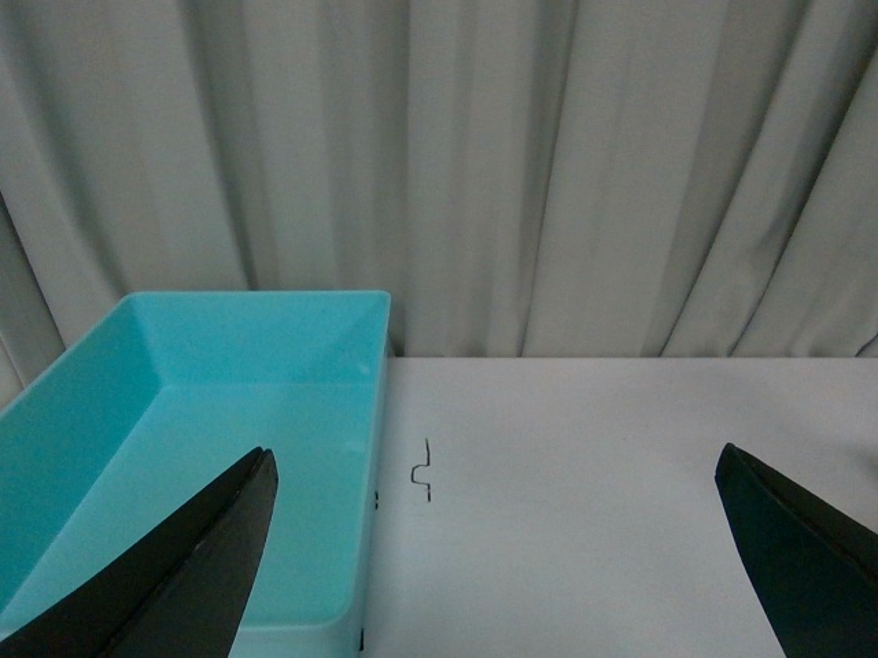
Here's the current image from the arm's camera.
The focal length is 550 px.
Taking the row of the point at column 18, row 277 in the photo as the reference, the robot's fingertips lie below it.
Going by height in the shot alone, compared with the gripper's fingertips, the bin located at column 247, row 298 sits higher.
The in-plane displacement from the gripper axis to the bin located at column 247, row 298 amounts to 18 cm to the left and 15 cm down.
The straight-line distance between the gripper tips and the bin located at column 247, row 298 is 44 cm.
